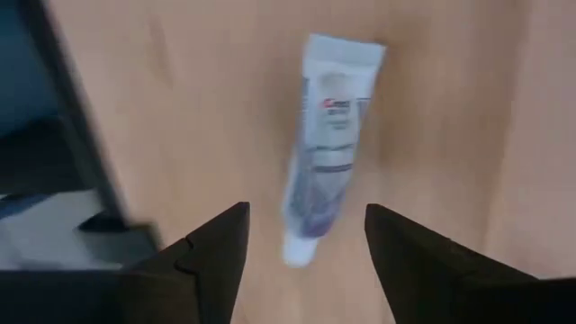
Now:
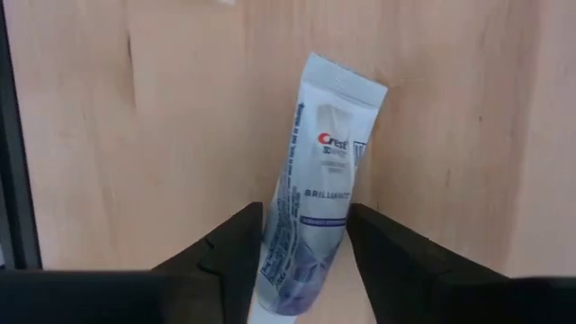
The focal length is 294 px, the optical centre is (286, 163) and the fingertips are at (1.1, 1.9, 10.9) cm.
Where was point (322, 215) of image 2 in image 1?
[331, 164]
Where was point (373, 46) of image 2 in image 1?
[371, 9]
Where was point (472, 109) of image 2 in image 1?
[466, 62]
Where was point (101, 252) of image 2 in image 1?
[164, 192]
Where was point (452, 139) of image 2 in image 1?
[448, 90]
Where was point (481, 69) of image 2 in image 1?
[471, 24]
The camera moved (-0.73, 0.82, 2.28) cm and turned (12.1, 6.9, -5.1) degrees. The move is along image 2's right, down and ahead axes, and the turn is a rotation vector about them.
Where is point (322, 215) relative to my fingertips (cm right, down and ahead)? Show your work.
Same point in image 1: (331, 164)
Lens distortion: small
Corrected for the turn = (331, 164) rotated by (-12.1, -6.9, 5.1) degrees = (293, 229)
Disparity in x = 293 - 322 = -29 px
Pixels from centre = 293 - 286 = 7 px
Depth = (focal length * move right - pixels from centre * move ahead) / disparity = (294 * (-0.73) - 7 * 2.28) / (-29) = (-214.62 - 15.96) / (-29) = -230.58 / (-29) = 8.0 cm
Right of the camera = (x - centre x) * depth / focal length = (322 - 286) * 8.0 / 294 = 1.0 cm
Down from the camera = (y - centre y) * depth / focal length = (215 - 163) * 8.0 / 294 = 1.4 cm
Offset = (right, down, depth) - fingertips = (1.0, 1.4, 8.0) - (1.1, 1.9, 10.9) = (-0.1, -0.5, -2.9) cm
Between the fingers? maybe
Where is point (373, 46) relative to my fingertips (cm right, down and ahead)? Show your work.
Same point in image 1: (371, 9)
Lens distortion: small
Corrected for the turn = (371, 9) rotated by (-12.1, -6.9, 5.1) degrees = (338, 90)
Disparity in y = 90 - 46 = 44 px
Pixels from centre = 90 - 163 = -73 px
Depth = (focal length * move down - pixels from centre * move ahead) / disparity = (294 * 0.82 - (-73) * 2.28) / 44 = (241.08 - (-166.44)) / 44 = 407.52 / 44 = 9.3 cm
Right of the camera = (x - centre x) * depth / focal length = (373 - 286) * 9.3 / 294 = 2.8 cm
Down from the camera = (y - centre y) * depth / focal length = (46 - 163) * 9.3 / 294 = -3.7 cm
Offset = (right, down, depth) - fingertips = (2.8, -3.7, 9.3) - (1.1, 1.9, 10.9) = (1.7, -5.6, -1.6) cm
Between the fingers? no
